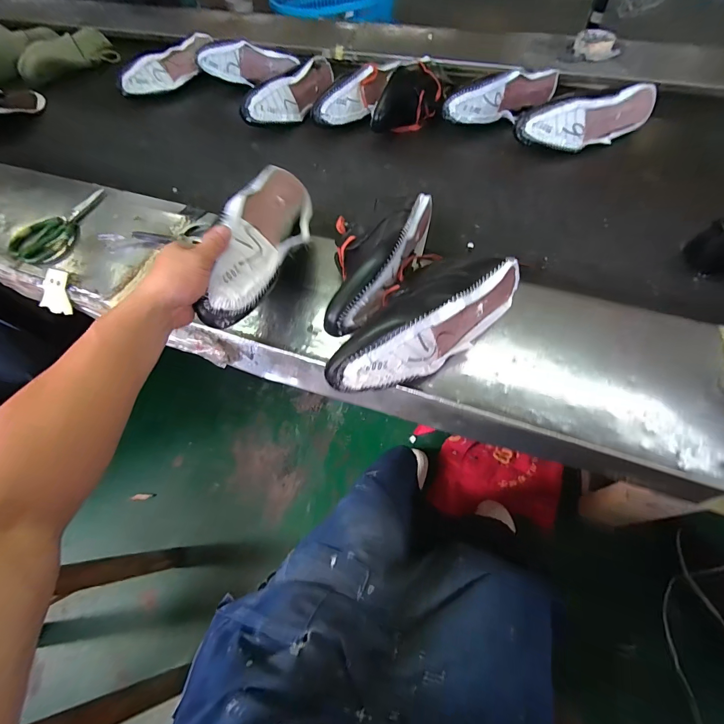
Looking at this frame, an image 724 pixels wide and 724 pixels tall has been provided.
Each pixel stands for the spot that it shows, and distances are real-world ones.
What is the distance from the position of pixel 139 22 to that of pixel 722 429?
1.902m

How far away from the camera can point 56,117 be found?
86.5 centimetres

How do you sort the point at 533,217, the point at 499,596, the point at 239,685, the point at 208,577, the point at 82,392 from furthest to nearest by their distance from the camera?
the point at 208,577, the point at 533,217, the point at 499,596, the point at 239,685, the point at 82,392

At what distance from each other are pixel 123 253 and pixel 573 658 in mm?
1201

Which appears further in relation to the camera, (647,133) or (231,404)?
(231,404)

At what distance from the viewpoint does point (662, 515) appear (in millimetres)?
682

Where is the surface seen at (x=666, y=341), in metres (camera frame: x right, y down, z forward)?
(0.387, -0.026, 0.456)

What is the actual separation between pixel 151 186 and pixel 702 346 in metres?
0.975

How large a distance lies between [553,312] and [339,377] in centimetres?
31.4

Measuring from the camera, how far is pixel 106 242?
0.593 meters

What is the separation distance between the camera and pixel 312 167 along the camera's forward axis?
0.745 meters

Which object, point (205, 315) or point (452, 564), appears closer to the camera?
point (205, 315)

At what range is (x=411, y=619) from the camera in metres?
0.479

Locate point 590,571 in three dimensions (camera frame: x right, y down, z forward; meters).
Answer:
(0.538, 0.494, 0.846)

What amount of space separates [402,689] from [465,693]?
0.240 feet

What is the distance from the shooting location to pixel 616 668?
0.764 m

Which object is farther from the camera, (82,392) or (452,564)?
(452,564)

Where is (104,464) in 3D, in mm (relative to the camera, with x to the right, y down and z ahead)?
(-240, 96, 335)

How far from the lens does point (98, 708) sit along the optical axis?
646 mm

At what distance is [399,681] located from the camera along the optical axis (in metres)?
0.439

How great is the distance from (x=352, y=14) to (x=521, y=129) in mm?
1407

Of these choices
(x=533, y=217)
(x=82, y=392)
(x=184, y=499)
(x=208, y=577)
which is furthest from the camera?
(x=184, y=499)

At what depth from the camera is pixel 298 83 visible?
0.793 meters
